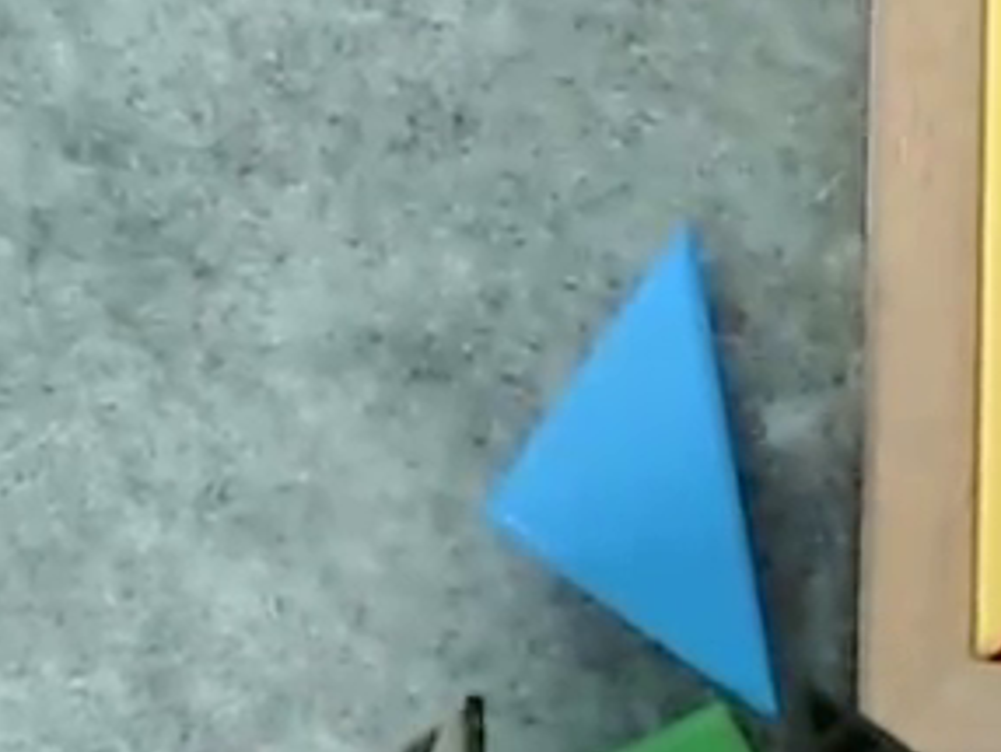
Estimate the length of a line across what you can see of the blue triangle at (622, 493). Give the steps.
True size ≈ 2.4 cm
Endpoints: (495, 518), (739, 471)
Size in the image = √((739 - 495)² + (518 - 471)²) = 248 px
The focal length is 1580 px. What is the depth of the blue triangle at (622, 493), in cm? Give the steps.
Depth = focal length · true size / size in the image = 1580 · 2.4 / 248 = 15.3 cm
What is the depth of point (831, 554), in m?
0.159
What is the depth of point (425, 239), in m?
0.162
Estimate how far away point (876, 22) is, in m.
0.158
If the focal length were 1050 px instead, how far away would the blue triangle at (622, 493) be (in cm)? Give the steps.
Depth = focal length · true size / size in the image = 1050 · 2.4 / 248 = 10.2 cm
